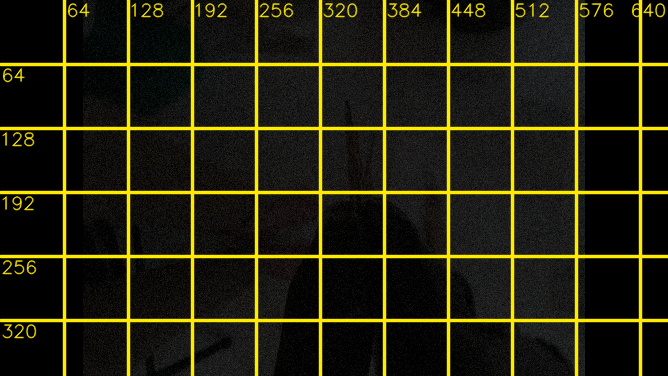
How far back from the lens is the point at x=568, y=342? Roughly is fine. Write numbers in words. twenty-two inches
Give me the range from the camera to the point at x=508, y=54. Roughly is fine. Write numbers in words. twenty-six inches
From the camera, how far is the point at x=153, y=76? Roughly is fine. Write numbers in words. thirty-one inches
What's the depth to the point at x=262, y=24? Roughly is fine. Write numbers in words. thirty-three inches
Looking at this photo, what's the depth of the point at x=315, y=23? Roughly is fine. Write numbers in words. thirty-one inches
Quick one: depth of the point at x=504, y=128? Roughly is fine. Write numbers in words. twenty-five inches
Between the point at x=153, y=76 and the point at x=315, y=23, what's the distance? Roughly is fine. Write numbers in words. seventeen inches
